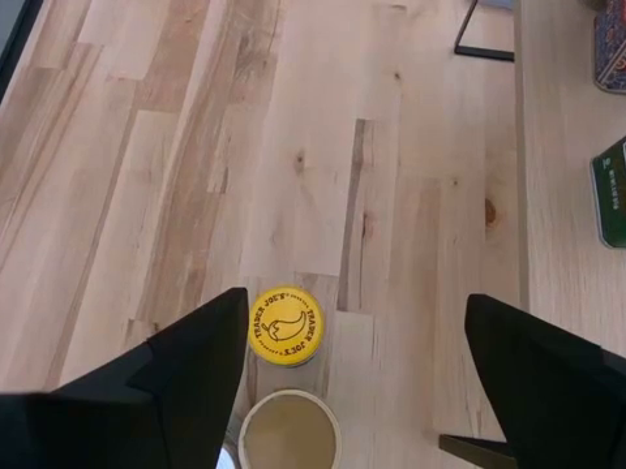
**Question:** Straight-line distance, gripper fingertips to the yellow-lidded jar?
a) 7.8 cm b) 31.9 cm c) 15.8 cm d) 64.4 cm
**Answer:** c

